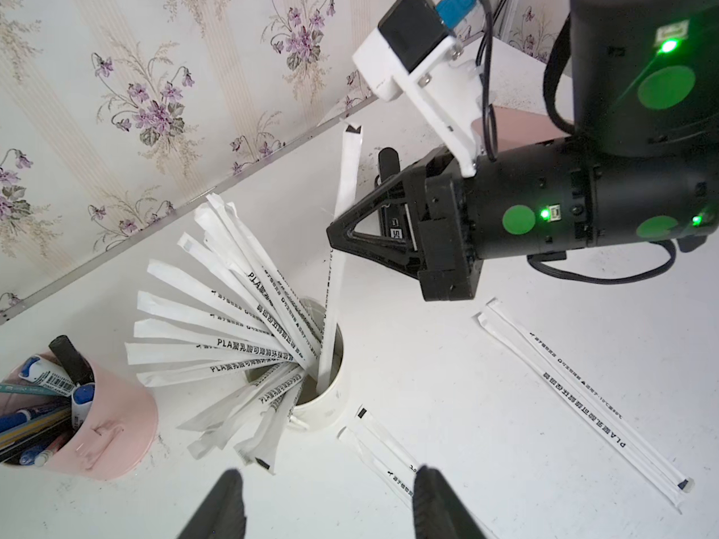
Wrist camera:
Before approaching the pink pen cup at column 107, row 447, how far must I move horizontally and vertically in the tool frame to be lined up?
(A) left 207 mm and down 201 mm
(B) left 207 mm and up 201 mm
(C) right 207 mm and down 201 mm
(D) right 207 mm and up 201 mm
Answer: (A) left 207 mm and down 201 mm
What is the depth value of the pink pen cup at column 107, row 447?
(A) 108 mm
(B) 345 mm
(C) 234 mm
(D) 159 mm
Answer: (B) 345 mm
